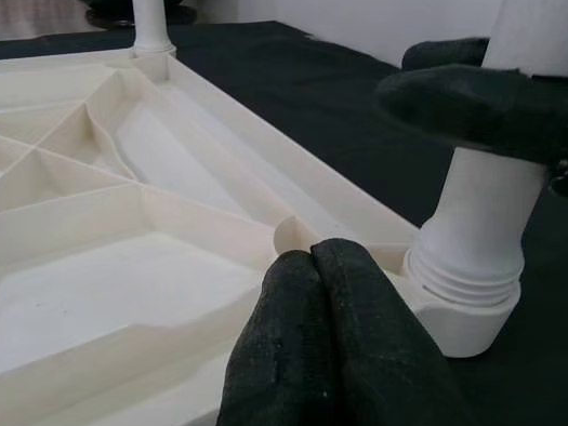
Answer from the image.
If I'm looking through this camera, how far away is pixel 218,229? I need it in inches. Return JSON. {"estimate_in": 8.9}
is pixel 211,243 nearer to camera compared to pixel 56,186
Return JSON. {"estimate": true}
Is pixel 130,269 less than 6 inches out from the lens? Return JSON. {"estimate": false}
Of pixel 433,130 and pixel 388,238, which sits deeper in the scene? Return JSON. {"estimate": "pixel 388,238"}
